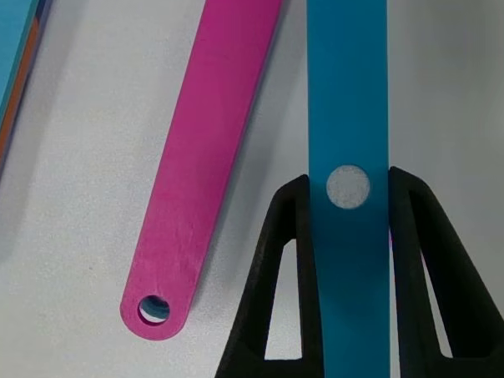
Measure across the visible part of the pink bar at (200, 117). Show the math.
Actual size ≈ 2.0 cm
Edges: (175, 110), (243, 129)
Size in the image = √((243 - 175)² + (129 - 110)²) = 71 px
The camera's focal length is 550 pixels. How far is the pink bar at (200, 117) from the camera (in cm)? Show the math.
Depth = focal length · actual size / size in the image = 550 · 2.0 / 71 = 15.5 cm
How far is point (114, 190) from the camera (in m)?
0.17
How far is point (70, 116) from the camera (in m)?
0.16
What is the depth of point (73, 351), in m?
0.17
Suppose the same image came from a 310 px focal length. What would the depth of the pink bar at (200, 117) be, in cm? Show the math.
Depth = focal length · actual size / size in the image = 310 · 2.0 / 71 = 8.7 cm
